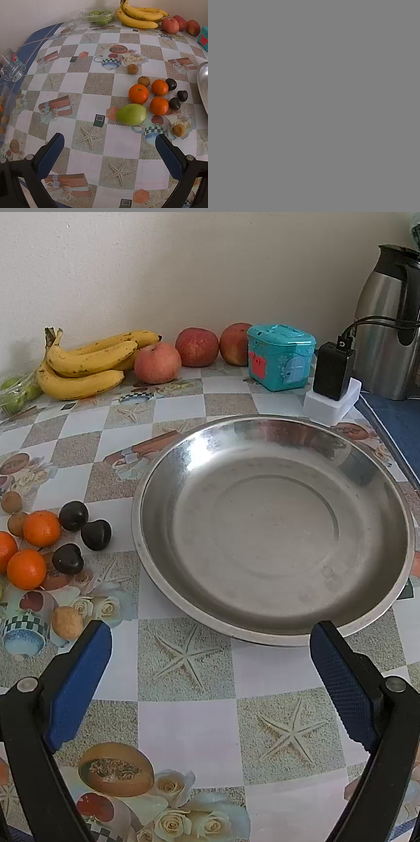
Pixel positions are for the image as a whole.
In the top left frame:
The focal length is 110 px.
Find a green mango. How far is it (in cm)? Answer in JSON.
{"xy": [131, 114], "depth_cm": 18.1}
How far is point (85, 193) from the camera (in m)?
0.153
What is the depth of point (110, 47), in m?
0.303
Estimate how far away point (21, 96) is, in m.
0.269
